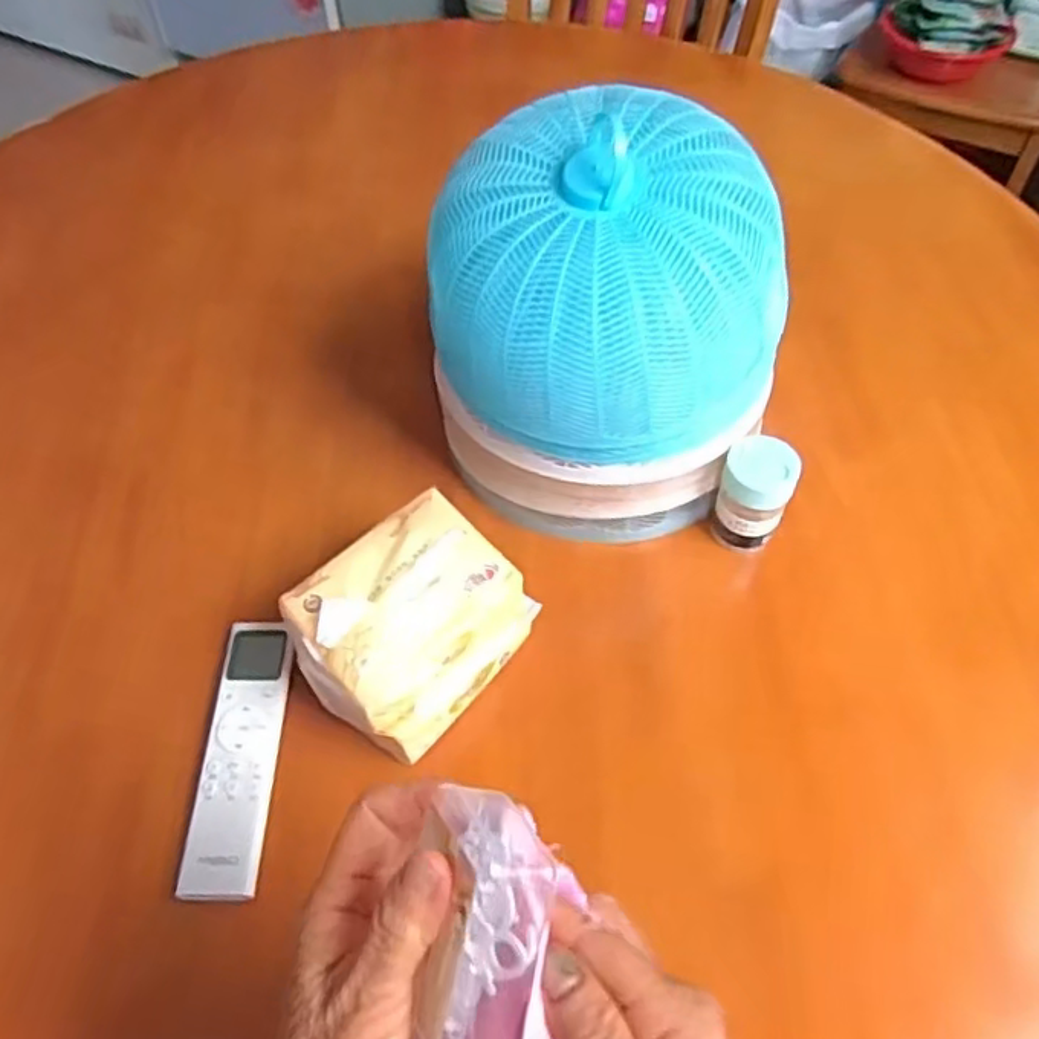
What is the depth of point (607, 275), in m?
0.48
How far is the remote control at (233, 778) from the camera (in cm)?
55.1
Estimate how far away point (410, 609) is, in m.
0.50
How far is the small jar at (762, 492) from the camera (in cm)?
61.9
